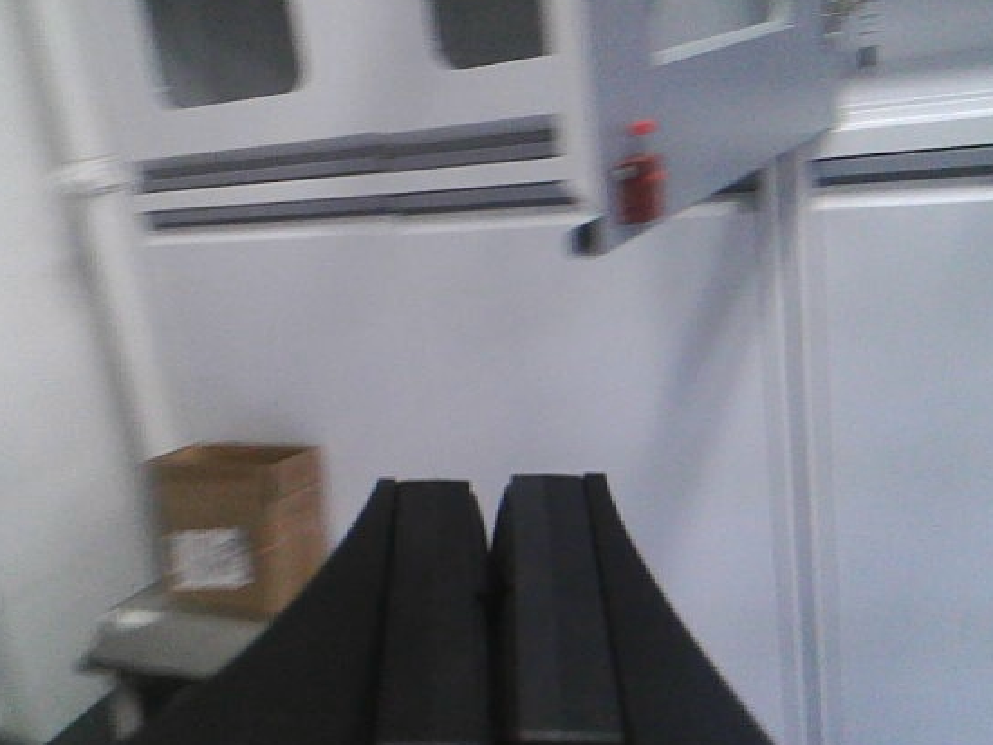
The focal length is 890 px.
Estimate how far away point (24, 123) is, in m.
1.352
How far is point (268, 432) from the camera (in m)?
1.309
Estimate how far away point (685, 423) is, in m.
1.000
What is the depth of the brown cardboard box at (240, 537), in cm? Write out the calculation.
Physical span ≈ 24.6 cm
Endpoints: (233, 443), (246, 614)
Apparent span = √((246 − 233)² + (614 − 443)²) = 171 px
Depth = focal length × physical span ÷ apparent span = 890 × 24.6 ÷ 171 = 128.0 cm
